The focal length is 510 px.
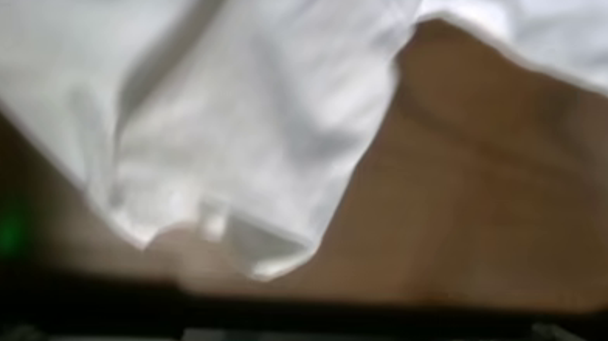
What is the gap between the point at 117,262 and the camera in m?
0.252

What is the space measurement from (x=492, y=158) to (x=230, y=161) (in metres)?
0.130

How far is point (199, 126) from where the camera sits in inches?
8.14

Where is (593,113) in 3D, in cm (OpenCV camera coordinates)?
(13.9, -2.7, 24.6)

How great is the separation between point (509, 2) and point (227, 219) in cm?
15.4

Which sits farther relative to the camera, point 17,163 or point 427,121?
point 427,121

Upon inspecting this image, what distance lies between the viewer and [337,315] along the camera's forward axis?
32.1 cm

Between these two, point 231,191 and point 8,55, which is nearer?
point 8,55

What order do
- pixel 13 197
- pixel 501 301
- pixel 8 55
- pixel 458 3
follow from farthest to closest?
pixel 501 301, pixel 13 197, pixel 458 3, pixel 8 55

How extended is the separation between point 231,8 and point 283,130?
5.9 centimetres

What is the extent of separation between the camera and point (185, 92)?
0.196 meters

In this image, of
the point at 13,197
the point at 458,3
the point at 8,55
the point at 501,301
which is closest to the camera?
the point at 8,55

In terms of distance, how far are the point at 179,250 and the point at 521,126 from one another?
17.9 centimetres

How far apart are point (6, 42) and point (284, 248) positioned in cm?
15.9

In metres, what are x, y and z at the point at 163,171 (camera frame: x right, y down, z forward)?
(-0.061, 0.000, 0.217)

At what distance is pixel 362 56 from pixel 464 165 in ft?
0.287

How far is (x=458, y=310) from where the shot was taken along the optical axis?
34.5 centimetres

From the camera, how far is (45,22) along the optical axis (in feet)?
0.556

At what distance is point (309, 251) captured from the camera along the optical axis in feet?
0.899

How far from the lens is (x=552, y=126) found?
24.7 cm

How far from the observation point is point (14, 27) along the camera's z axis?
0.168 m

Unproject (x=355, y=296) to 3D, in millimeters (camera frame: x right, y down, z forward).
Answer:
(32, 78, 311)

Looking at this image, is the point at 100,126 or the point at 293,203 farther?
the point at 293,203
